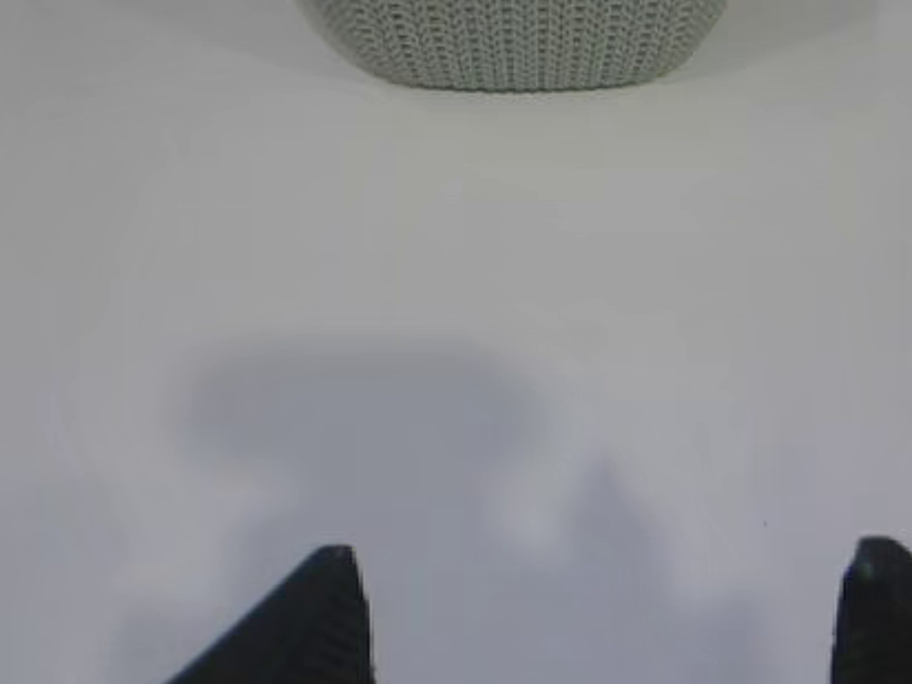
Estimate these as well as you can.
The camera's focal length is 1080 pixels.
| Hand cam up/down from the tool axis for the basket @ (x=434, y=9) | up |
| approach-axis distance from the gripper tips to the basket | 22 cm |
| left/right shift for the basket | left 4 cm |
